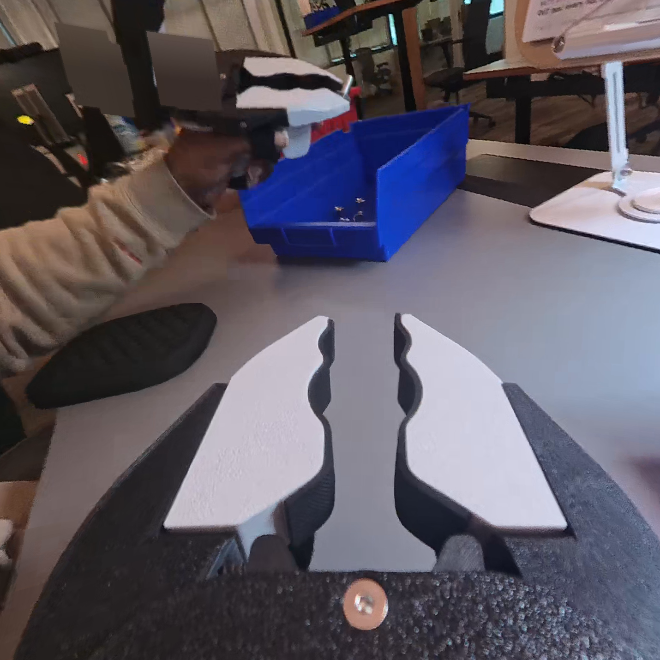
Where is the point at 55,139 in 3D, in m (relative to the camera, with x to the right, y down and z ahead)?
(-1.709, -1.202, 2.604)

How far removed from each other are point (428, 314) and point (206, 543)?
0.296 meters

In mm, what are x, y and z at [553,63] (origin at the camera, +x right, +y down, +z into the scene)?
(221, -260, 352)

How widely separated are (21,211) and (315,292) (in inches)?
39.12

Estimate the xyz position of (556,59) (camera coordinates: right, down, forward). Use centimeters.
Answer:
(22.2, -26.1, 34.8)

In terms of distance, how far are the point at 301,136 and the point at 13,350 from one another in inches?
13.77

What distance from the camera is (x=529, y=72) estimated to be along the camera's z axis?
1716mm

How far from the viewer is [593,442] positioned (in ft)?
0.630

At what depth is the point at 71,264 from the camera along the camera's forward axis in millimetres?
393

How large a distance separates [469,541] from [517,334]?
25.5 cm

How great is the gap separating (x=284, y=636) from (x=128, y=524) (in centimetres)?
3.5

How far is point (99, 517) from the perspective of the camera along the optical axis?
6.7 centimetres

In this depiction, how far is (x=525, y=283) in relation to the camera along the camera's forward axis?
32.6 cm

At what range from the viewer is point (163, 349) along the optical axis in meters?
0.375

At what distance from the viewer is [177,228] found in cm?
40.3

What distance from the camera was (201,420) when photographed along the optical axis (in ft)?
0.283

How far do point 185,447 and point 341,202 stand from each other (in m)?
0.612

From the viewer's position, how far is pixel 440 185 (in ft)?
1.639
